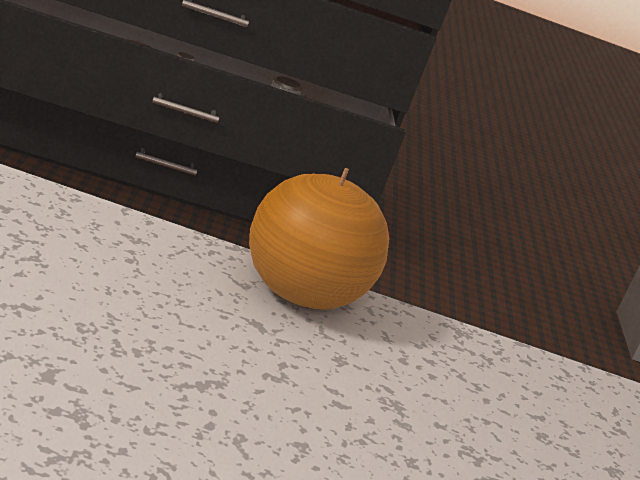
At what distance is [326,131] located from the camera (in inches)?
85.25

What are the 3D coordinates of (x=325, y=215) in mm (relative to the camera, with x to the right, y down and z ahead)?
(3, -13, 690)

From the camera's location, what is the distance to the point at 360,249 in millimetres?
694

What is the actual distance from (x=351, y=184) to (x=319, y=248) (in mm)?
53

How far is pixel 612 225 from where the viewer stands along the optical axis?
3.089 meters

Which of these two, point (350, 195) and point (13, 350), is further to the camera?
point (350, 195)

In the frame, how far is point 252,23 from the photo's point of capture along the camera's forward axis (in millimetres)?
2136

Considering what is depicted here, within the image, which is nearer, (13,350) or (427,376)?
(13,350)

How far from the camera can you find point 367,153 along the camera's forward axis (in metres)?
2.185

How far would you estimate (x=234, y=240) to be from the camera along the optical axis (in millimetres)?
2304

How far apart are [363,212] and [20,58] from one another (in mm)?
1518

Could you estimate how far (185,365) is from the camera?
24.90 inches

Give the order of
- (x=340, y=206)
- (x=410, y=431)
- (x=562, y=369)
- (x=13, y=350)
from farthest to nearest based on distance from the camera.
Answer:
(x=562, y=369) → (x=340, y=206) → (x=410, y=431) → (x=13, y=350)

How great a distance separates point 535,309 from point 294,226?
1.856 m

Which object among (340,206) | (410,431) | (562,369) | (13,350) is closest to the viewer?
(13,350)

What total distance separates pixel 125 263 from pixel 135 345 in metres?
0.083

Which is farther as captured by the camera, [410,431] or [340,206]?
[340,206]

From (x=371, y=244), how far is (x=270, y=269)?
58mm

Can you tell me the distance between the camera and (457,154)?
3167mm

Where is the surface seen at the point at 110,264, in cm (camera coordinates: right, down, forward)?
(-11.6, 1.4, 69.8)

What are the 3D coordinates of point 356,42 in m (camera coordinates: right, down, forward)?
(0.062, -0.337, 2.155)

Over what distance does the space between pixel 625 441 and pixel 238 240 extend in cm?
162.8

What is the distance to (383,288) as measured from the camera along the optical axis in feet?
7.670
